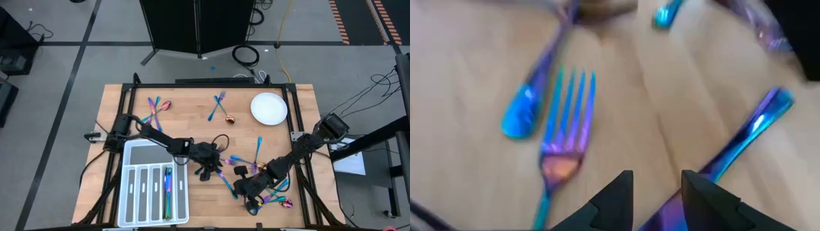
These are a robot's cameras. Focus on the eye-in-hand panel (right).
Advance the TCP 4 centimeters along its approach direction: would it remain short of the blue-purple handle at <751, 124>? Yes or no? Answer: yes
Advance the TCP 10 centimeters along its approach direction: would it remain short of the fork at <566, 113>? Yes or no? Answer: no
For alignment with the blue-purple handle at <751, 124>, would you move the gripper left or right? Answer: I'd say right.
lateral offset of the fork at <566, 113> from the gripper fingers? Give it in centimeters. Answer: Close to 5.5 centimeters left.
